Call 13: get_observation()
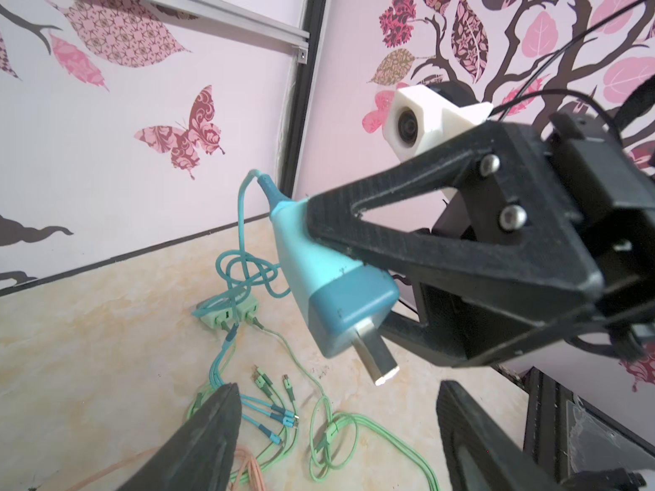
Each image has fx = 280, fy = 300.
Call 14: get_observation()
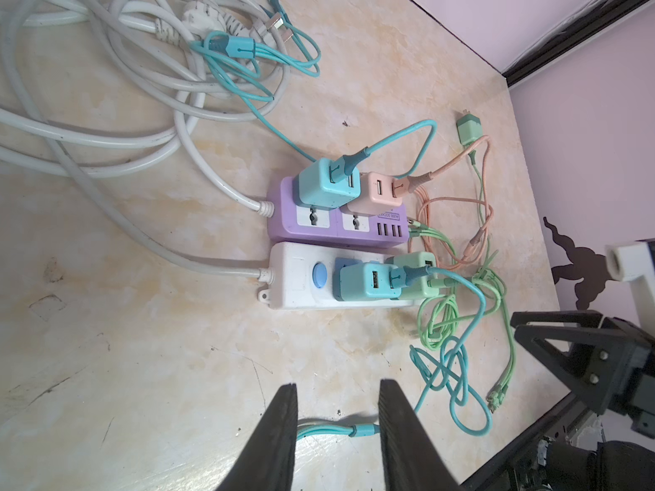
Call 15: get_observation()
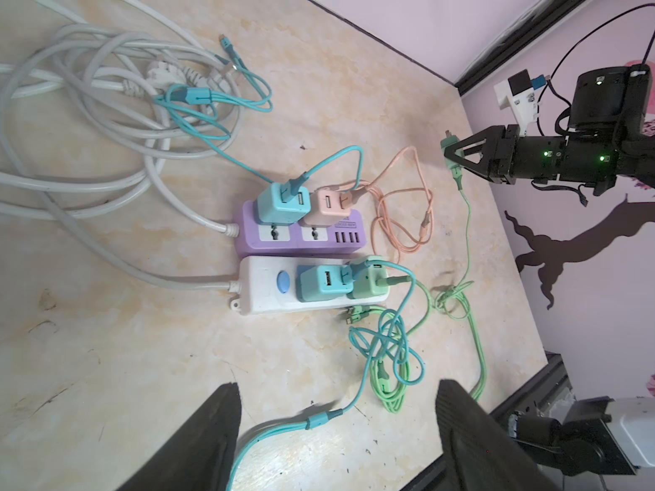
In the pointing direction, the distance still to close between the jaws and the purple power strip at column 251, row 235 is 18.8 centimeters.
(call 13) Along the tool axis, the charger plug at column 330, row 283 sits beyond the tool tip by 0.9 centimeters.
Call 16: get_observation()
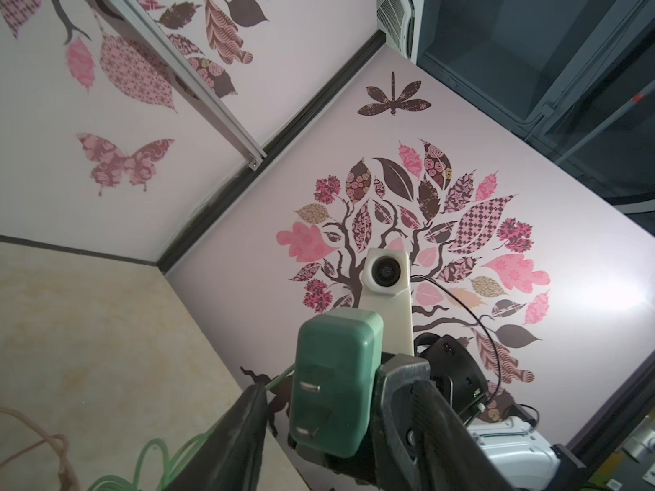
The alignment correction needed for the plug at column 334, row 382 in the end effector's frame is 0.0 centimeters right and 0.3 centimeters up.
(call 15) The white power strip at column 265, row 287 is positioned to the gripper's left.
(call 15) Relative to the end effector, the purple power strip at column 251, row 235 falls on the left.
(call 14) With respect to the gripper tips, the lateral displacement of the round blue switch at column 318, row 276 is 1.3 centimeters left.
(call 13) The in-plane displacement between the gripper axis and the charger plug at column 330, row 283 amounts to 0.1 centimeters left and 3.9 centimeters up.
